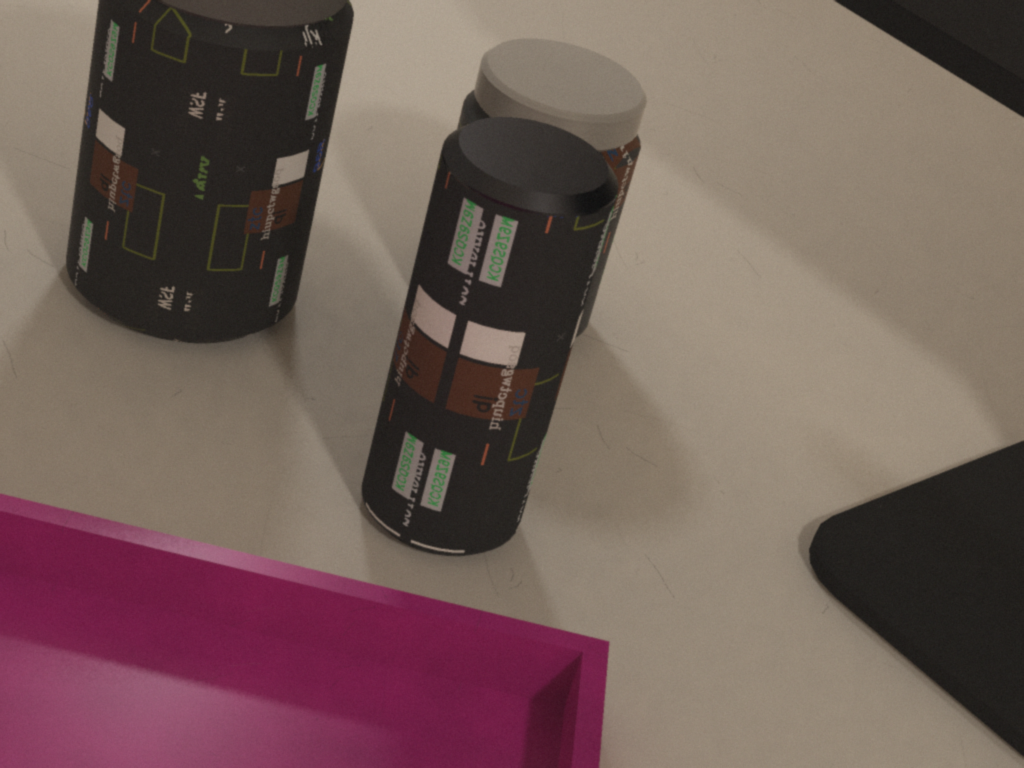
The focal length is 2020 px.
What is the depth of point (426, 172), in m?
0.85
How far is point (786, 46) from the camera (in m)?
1.06
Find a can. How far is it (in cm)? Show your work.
Location: (486, 332)
Edge pixels: (434, 553), (541, 122)
Apparent size = √((541 - 434)² + (553 - 122)²) = 444 px
Physical size ≈ 14.0 cm
Distance from the camera = focal length × physical size / apparent size = 2020 × 14.0 / 444 = 63.7 cm
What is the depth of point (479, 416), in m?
0.61
